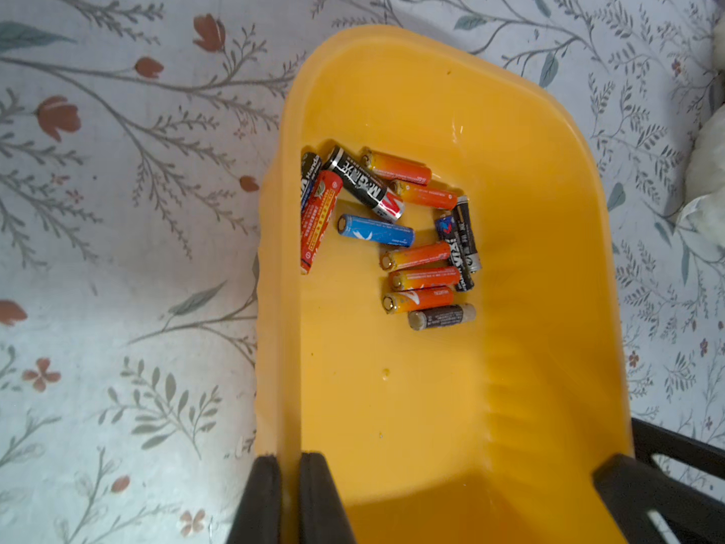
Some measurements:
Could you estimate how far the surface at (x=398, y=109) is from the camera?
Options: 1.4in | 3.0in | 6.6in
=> 6.6in
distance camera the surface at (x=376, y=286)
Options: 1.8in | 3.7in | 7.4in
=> 7.4in
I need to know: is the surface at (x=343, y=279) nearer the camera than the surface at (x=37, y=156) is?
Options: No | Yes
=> No
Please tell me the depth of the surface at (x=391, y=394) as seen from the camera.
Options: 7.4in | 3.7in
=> 7.4in
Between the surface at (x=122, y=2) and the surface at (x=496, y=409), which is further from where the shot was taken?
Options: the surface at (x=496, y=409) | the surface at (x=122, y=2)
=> the surface at (x=496, y=409)
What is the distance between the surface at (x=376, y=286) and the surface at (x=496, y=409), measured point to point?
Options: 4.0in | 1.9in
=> 4.0in
